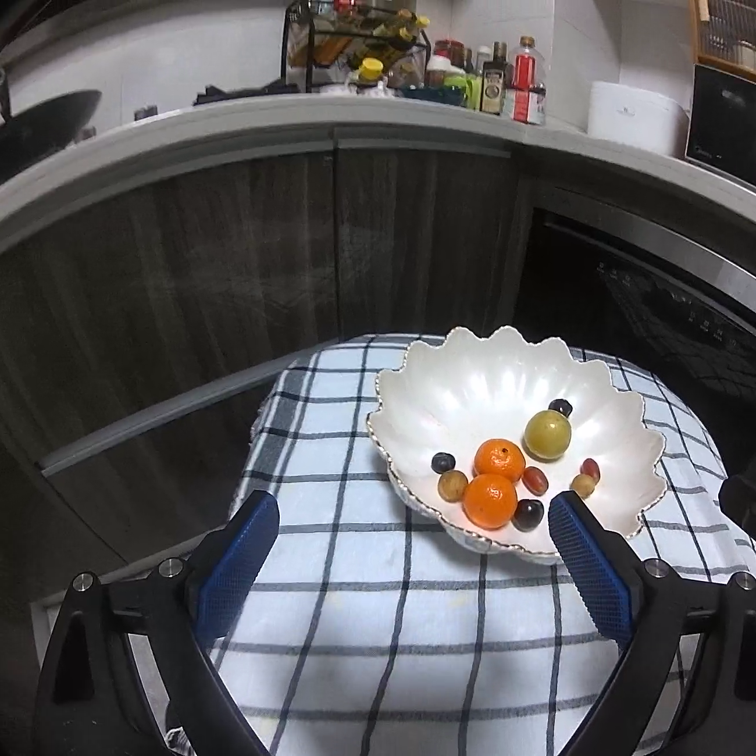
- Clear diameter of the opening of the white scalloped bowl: 272 millimeters
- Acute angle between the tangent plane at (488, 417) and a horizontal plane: 3 deg
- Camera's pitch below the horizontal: 38 deg
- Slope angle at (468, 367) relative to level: 49 deg
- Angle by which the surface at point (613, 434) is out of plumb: 36 deg
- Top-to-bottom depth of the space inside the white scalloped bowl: 62 millimeters
